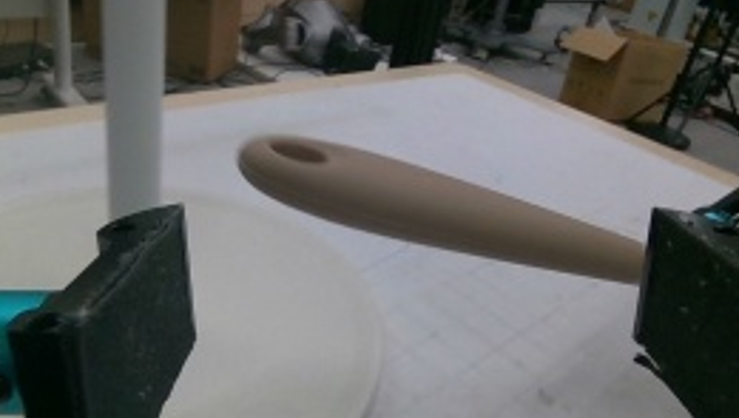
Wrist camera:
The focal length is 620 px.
Of the spot at (638,231) and the spot at (353,63), which lies nearer to the camera? the spot at (638,231)
Give the depth of the spot at (92,41) relative to the camera. No need to be exact. Write numbers in words. two hundred thirty-five centimetres
Is it more than 200 centimetres from the camera to the spot at (513,24)? yes
Can you tell how far the spot at (294,268) is from the camera? No need to be exact. Write numbers in words. thirty centimetres
For the spot at (149,63) and the spot at (66,365), how much farther from the camera is the first? No need to be exact. Write numbers in words. fourteen centimetres
dist the spot at (92,41) to the spot at (66,365)? No need to be exact. Write numbers in words. two hundred sixty centimetres
